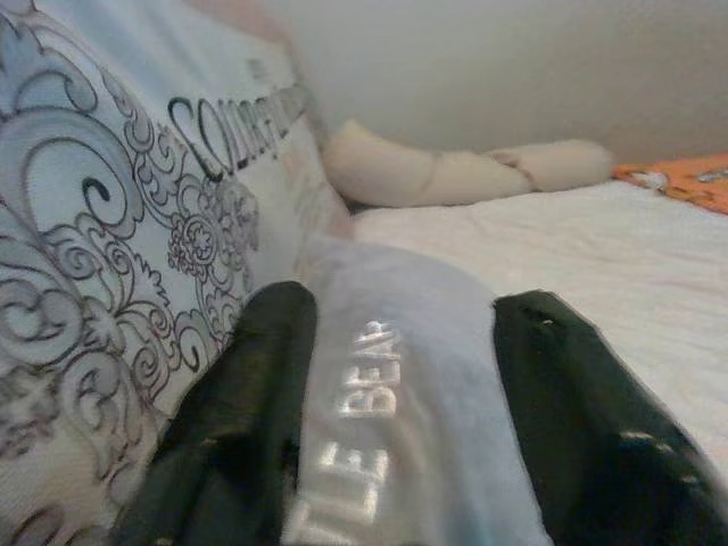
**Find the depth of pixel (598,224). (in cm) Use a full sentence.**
From the viewpoint of this photo, pixel (598,224) is 92.6 cm away.

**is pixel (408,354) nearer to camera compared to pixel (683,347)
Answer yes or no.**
Yes

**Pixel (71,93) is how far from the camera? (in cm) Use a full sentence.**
The photo places pixel (71,93) at a depth of 17.9 cm.

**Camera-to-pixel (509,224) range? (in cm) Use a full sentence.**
From the viewpoint of this photo, pixel (509,224) is 97.6 cm away.

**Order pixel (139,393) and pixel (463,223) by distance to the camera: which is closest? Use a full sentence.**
Of pixel (139,393) and pixel (463,223), the lower depth value goes to pixel (139,393).

